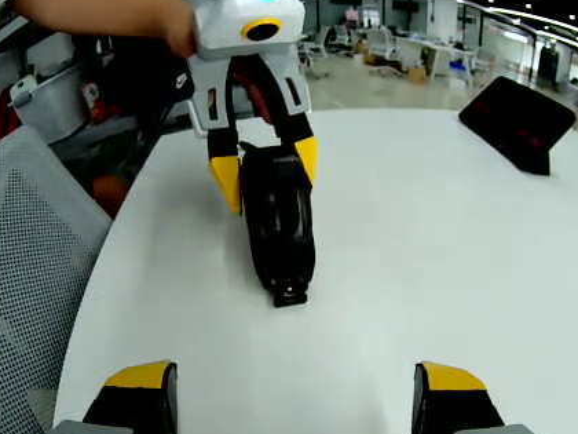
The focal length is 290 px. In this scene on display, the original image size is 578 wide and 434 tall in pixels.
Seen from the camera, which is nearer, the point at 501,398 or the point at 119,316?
the point at 501,398

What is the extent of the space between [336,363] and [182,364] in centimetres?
10.0

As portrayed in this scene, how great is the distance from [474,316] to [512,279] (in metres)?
0.063

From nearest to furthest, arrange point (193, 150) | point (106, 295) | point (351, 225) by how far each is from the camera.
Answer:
point (106, 295)
point (351, 225)
point (193, 150)

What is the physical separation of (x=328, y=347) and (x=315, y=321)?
0.075 ft

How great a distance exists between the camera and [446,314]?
18.0 centimetres

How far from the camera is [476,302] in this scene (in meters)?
0.184

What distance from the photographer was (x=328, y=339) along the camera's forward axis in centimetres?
17.8

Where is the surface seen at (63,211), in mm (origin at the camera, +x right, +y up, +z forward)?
(-246, 7, 249)

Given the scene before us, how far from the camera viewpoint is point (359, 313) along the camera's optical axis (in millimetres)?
194

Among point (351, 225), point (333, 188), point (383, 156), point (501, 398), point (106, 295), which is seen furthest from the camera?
point (383, 156)

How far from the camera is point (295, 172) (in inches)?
7.96

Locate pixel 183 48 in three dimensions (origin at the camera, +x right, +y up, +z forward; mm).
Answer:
(-92, 145, 210)

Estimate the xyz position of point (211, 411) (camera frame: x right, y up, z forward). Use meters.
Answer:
(-0.046, -0.114, 0.139)

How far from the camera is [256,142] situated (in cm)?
45.2

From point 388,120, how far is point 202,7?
420mm

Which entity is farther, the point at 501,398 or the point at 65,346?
the point at 65,346

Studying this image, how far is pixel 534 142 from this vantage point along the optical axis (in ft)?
1.090

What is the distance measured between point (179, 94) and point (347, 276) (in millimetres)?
1007

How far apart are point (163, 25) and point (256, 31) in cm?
11.9

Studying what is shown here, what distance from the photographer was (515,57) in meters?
3.511

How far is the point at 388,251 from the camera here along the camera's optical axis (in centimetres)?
24.3

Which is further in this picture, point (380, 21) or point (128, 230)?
point (380, 21)
